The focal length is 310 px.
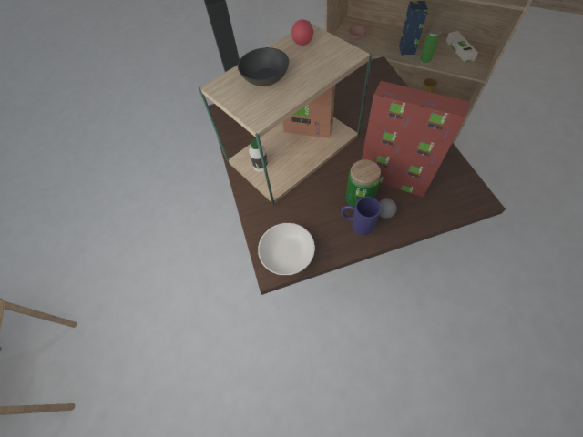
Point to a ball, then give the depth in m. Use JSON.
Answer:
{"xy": [387, 208], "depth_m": 0.875}

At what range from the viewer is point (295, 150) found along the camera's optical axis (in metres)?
1.052

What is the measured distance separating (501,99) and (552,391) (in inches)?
70.77

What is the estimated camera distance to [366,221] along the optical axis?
82.8 centimetres

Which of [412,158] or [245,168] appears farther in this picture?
[245,168]

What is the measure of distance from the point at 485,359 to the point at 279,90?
144.4cm

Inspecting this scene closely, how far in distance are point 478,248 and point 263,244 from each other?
1.316 metres

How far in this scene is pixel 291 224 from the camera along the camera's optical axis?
897 millimetres

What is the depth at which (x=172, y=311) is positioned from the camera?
5.261 feet

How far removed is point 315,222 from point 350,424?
0.953 metres

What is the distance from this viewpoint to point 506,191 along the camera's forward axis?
180.2 cm

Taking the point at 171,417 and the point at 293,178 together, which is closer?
the point at 293,178

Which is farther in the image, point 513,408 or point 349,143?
point 513,408

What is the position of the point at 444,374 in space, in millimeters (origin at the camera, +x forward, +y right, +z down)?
(1376, 677, 689)

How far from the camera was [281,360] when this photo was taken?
1454 millimetres

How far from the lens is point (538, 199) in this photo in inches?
69.31

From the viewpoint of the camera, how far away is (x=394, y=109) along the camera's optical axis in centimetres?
73.6

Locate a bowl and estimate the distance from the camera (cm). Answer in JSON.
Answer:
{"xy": [286, 248], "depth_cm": 89.1}

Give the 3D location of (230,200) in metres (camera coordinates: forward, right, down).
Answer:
(1.914, -0.377, -0.109)
